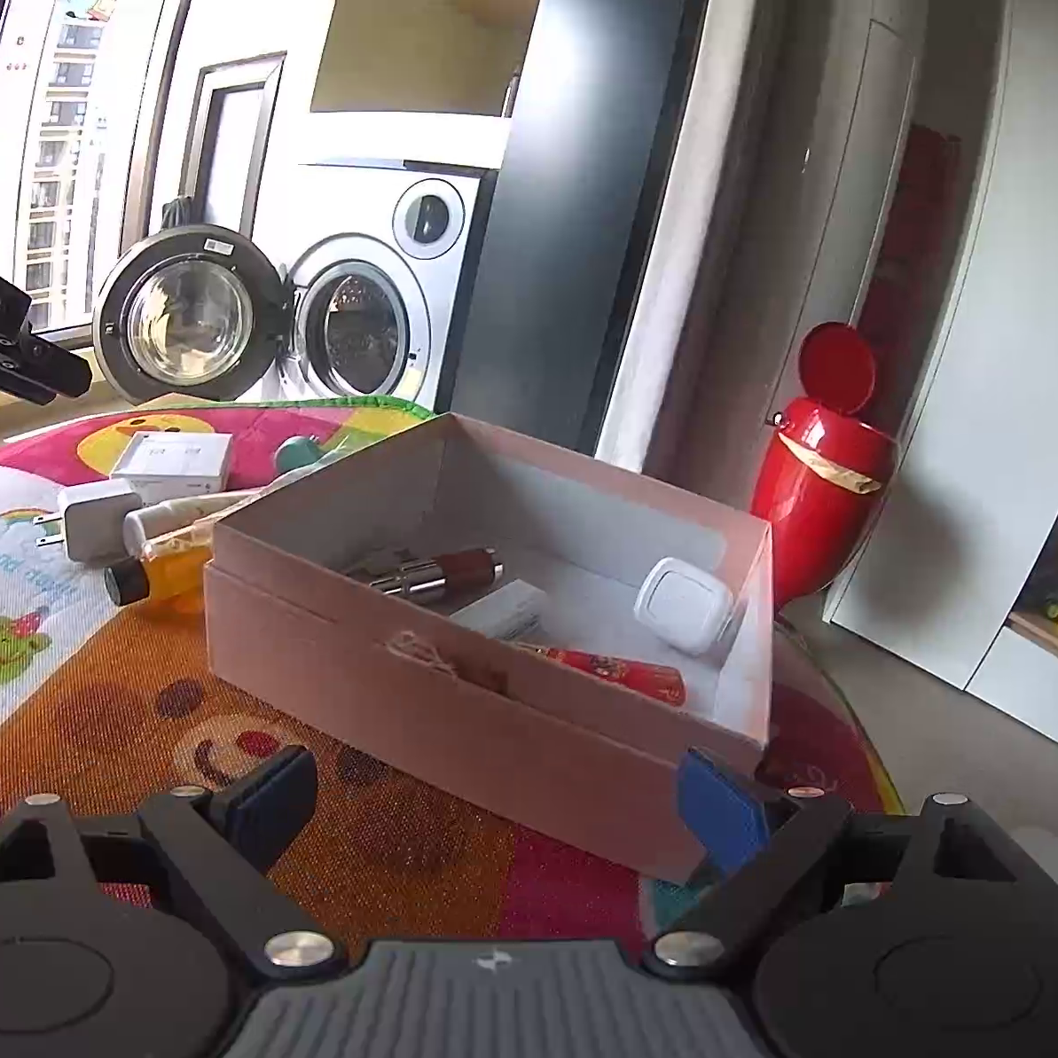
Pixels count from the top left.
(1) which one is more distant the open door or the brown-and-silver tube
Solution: The open door.
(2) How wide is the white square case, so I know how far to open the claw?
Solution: About 5 cm.
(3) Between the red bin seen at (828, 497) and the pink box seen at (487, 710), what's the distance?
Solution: About 106 cm.
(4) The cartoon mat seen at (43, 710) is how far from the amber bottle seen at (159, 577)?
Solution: About 8 cm.
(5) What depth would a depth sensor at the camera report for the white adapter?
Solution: About 30 cm.
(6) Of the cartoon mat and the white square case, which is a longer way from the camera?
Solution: The white square case.
